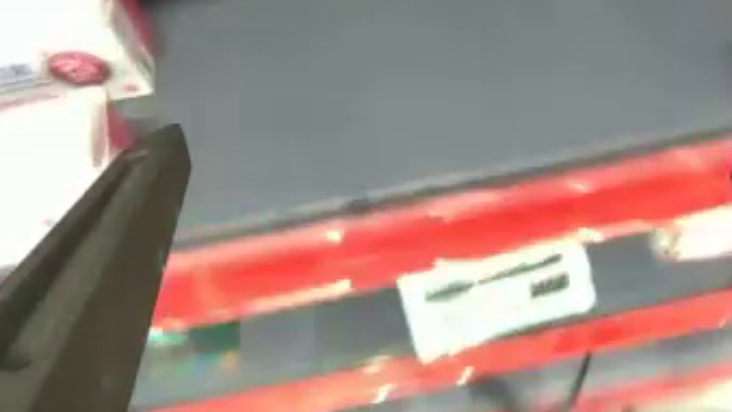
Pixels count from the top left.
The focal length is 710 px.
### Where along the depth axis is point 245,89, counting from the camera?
353mm

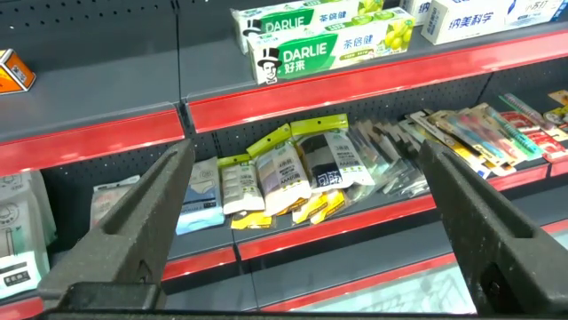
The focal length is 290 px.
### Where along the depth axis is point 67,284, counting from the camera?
63mm

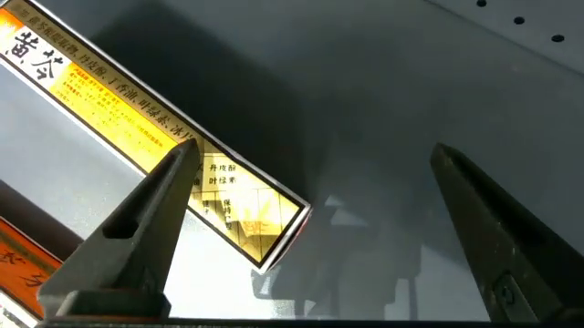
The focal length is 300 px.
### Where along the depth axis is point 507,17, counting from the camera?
187mm

